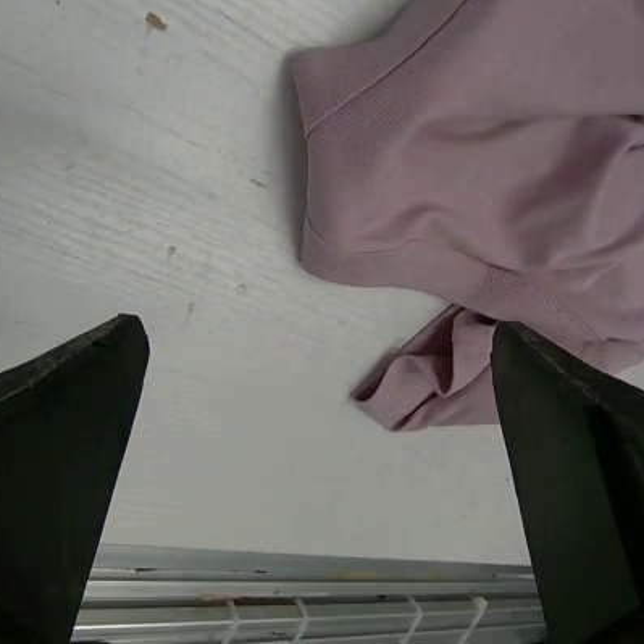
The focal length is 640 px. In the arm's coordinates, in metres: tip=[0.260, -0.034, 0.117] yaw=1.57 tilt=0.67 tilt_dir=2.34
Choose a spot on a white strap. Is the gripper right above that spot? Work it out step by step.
White strap: pixel (481, 602)
Where the gripper would land: (186, 203)
Offset right in the image ≈ 0.188 m
Offset up in the image ≈ -0.353 m
Image right, in the arm's axes = (cos(yaw), sin(yaw)) = (cos(1.57), sin(1.57)) = (0.001, 1.000)
Image up, in the arm's axes = (-sin(yaw), cos(yaw)) = (-1.000, 0.001)
Move = offset right × image right + offset up × image up = 0.188 × (0.001, 1.000) + (-0.353) × (-1.000, 0.001) = (0.353, 0.188) m
New position = tip + move = (0.260, -0.034) + (0.353, 0.188) = (0.613, 0.154) m
Distance to move = √(0.353² + 0.188²) = 0.400 m
Lined up (within 0.02 m)? 0.400 ≥ 0.02, so no
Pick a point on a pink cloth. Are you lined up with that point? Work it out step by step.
Pink cloth: pixel (570, 150)
Where the gripper would land: (186, 203)
Offset right in the image ≈ 0.179 m
Offset up in the image ≈ -0.001 m
Image right, in the arm's axes = (cos(yaw), sin(yaw)) = (cos(1.57), sin(1.57)) = (0.001, 1.000)
Image up, in the arm's axes = (-sin(yaw), cos(yaw)) = (-1.000, 0.001)
Move = offset right × image right + offset up × image up = 0.179 × (0.001, 1.000) + (-0.001) × (-1.000, 0.001) = (0.001, 0.179) m
New position = tip + move = (0.260, -0.034) + (0.001, 0.179) = (0.261, 0.145) m
Distance to move = √(0.001² + 0.179²) = 0.179 m
Lined up (within 0.02 m)? 0.179 ≥ 0.02, so no
